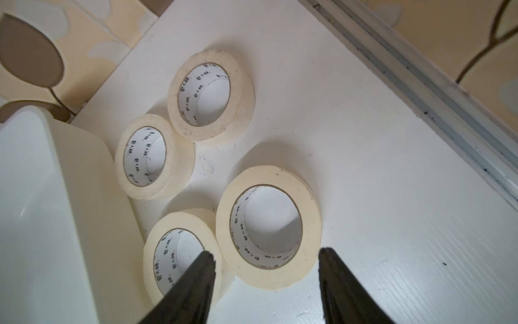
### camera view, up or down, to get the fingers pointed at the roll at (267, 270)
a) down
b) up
a) down

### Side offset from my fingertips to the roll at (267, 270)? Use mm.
5 mm to the right

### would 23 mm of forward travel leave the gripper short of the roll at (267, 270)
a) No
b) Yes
b) Yes

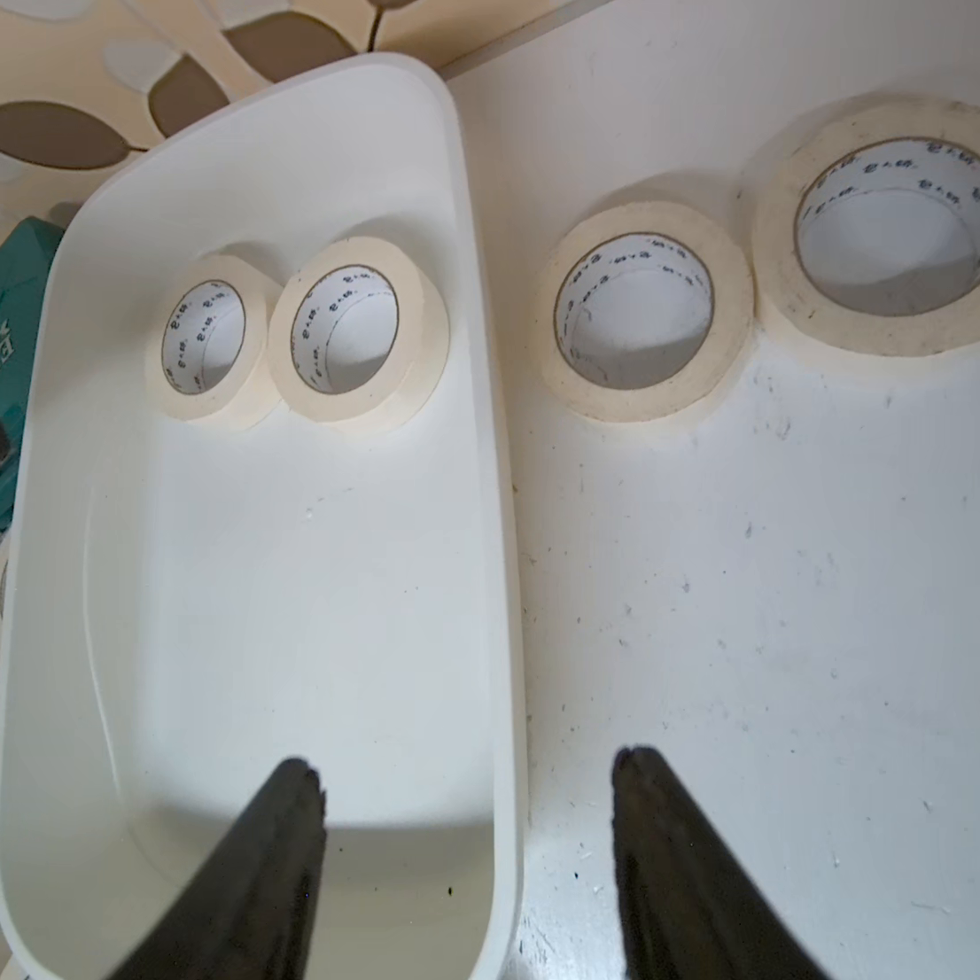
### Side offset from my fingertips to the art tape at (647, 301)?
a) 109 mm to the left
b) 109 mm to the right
b) 109 mm to the right

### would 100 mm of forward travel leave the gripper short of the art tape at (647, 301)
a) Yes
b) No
a) Yes

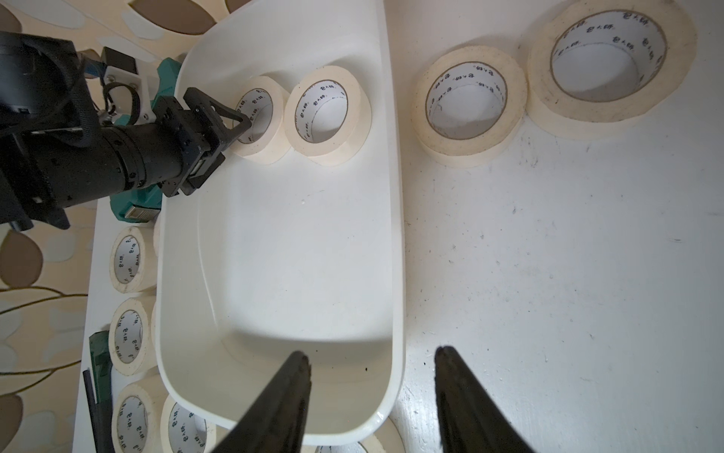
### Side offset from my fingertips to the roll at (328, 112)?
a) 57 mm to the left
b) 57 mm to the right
a) 57 mm to the left

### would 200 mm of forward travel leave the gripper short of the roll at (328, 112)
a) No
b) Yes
b) Yes

